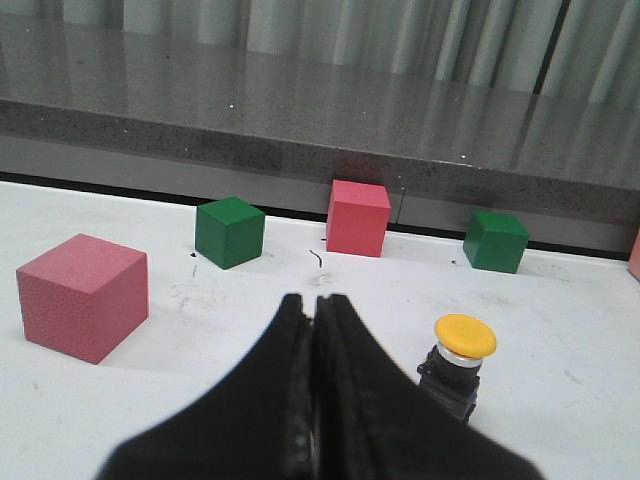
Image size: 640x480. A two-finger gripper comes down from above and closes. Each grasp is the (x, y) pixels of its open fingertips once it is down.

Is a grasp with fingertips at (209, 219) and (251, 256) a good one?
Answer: Yes

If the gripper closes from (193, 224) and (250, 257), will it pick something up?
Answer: Yes

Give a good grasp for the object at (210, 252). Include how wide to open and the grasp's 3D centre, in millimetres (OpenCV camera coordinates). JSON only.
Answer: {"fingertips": [[181, 231], [265, 231]], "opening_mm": 84, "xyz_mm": [-97, 14, 494]}

